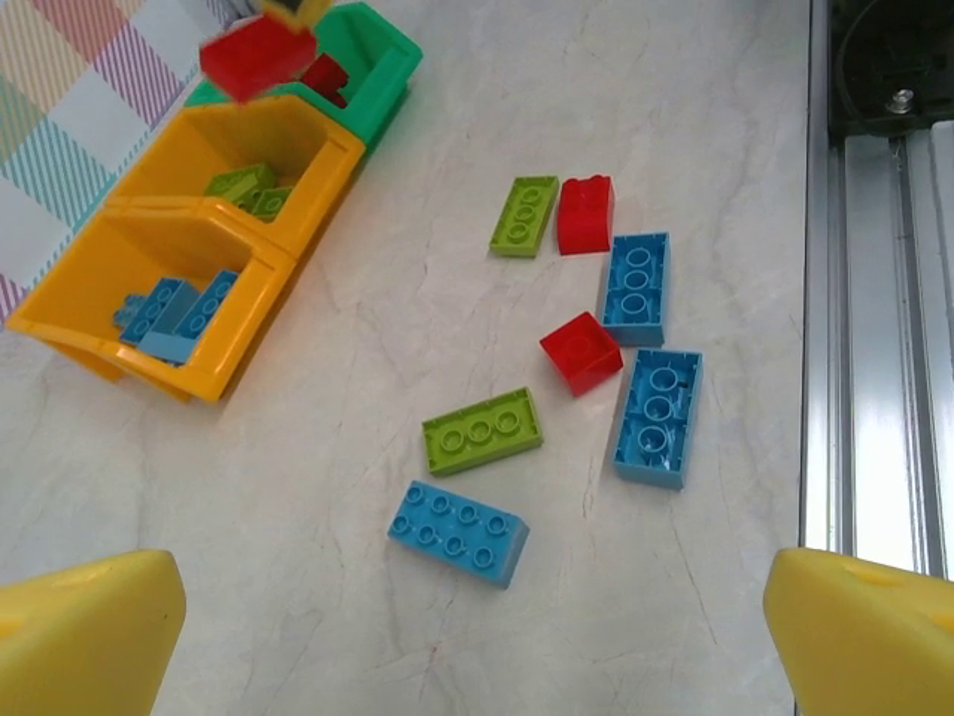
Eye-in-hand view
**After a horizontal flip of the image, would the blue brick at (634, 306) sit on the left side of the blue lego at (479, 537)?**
yes

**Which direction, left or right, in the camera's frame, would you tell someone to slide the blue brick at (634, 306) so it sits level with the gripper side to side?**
left

